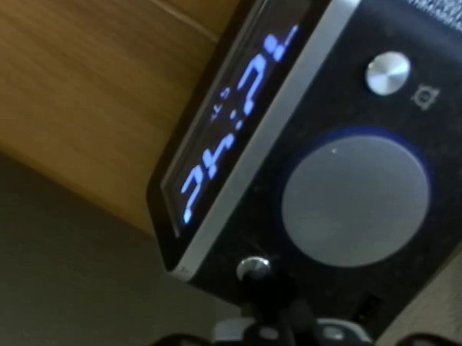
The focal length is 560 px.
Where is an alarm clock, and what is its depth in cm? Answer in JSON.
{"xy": [265, 190], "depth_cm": 15.8}
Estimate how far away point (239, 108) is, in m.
0.17
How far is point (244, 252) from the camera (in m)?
0.17
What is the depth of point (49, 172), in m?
0.23
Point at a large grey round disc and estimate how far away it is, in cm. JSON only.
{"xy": [357, 202], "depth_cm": 15.4}
